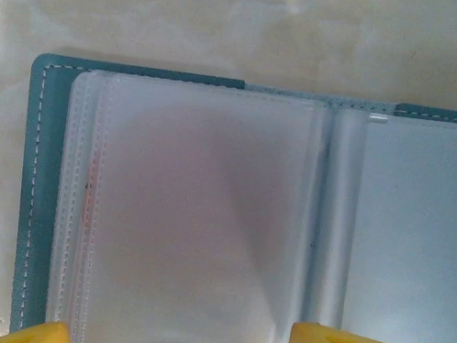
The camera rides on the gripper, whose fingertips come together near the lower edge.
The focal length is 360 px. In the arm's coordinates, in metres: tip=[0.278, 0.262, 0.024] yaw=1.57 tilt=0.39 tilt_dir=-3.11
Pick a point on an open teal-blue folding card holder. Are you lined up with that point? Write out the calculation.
Open teal-blue folding card holder: pixel (233, 228)
Where the gripper would land: (180, 336)
Error right in the image ≈ 0.014 m
Error up in the image ≈ 0.029 m
Image right, in the arm's axes = (cos(yaw), sin(yaw)) = (cos(1.57), sin(1.57)) = (0.001, 1.000)
Image up, in the arm's axes = (-sin(yaw), cos(yaw)) = (-1.000, 0.001)
Move = error right * image right + error up * image up = 0.014 * (0.001, 1.000) + 0.029 * (-1.000, 0.001) = (-0.029, 0.014) m
Goal = tip + move = (0.278, 0.262) + (-0.029, 0.014) = (0.249, 0.276) m
Distance to move = sqrt((-0.029)^2 + 0.014^2) = 0.032 m
Lined up (within 0.02 m)? 0.032 >= 0.02, so no
